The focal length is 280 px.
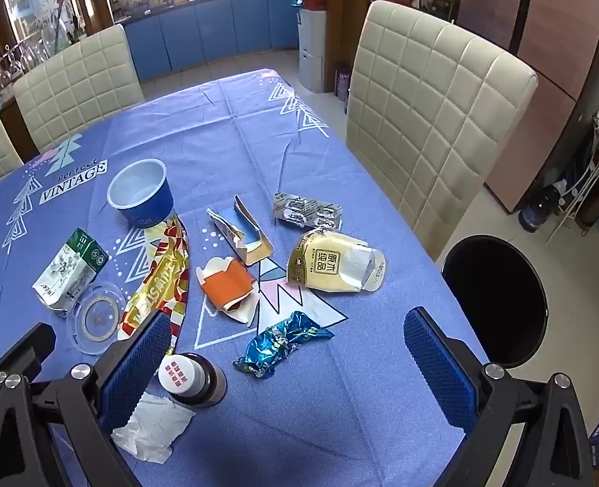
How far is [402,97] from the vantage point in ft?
1.545

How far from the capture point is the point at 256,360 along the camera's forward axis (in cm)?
20.8

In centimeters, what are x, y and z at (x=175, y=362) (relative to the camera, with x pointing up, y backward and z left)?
(-8.6, -17.6, 8.7)

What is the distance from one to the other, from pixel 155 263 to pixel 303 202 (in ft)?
0.568

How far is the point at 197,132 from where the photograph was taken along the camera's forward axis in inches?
17.01

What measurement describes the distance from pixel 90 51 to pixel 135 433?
0.841 meters

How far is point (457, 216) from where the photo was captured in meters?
0.452

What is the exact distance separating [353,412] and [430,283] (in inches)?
6.15

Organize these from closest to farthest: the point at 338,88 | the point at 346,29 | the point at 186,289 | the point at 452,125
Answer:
the point at 186,289 → the point at 452,125 → the point at 346,29 → the point at 338,88

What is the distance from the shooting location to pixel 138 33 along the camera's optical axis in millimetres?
1858

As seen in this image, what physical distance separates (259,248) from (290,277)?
0.058 metres

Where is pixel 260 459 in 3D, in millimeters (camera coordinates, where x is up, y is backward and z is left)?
(-185, -189, 31)

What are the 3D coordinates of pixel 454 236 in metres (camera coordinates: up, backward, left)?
(0.030, -1.219, -0.745)

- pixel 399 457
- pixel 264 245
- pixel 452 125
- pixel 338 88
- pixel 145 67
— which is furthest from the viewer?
pixel 145 67

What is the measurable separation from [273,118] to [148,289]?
33.9 cm

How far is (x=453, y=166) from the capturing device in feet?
1.336

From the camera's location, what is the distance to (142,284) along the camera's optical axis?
0.831 ft

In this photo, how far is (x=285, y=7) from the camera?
2.189 meters

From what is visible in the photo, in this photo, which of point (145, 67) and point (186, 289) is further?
point (145, 67)

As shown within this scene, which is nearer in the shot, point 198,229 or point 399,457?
point 399,457

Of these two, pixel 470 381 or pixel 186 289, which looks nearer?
pixel 470 381

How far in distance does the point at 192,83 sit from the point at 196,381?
8.933 feet

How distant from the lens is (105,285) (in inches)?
10.97
